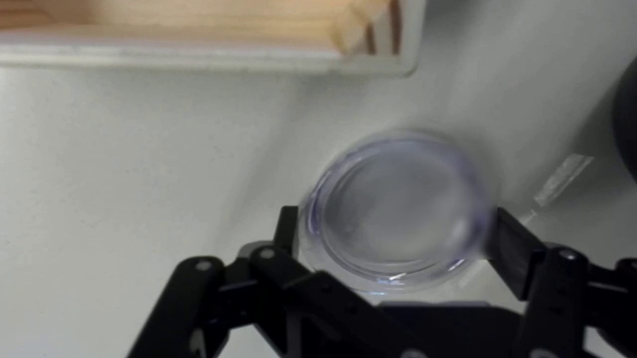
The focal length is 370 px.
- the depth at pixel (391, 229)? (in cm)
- Pixel (391, 229) appears at a camera distance of 16.8 centimetres.
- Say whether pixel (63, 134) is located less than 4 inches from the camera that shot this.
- Nope
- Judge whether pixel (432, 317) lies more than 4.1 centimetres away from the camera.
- Yep
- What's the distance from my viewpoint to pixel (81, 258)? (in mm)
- Pixel (81, 258) lies at roughly 177 millimetres from the camera.
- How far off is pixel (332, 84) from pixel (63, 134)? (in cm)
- Measured in 3D, the distance from pixel (63, 134) to pixel (332, 84) is 11.1 centimetres.
